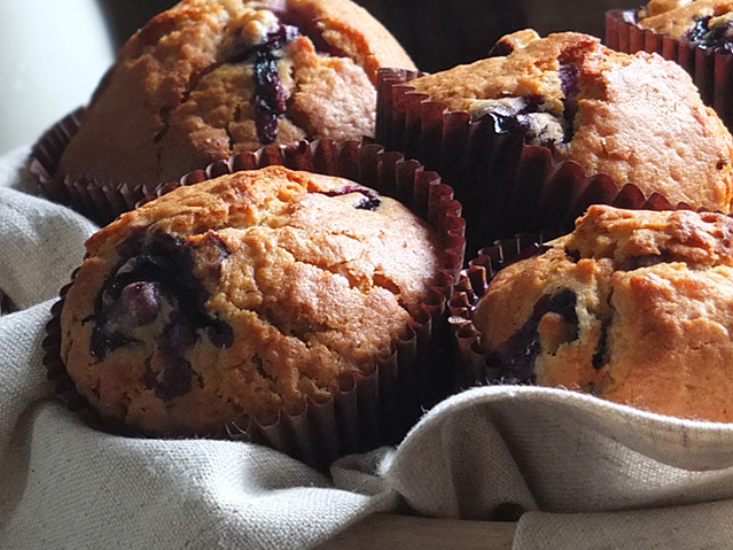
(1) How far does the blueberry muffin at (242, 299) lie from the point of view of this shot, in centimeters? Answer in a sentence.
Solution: The depth of the blueberry muffin at (242, 299) is 45.6 cm.
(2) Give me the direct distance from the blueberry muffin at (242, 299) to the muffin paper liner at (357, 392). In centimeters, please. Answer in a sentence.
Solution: The straight-line distance between the blueberry muffin at (242, 299) and the muffin paper liner at (357, 392) is 2.5 cm.
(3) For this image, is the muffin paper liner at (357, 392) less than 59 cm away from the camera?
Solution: yep
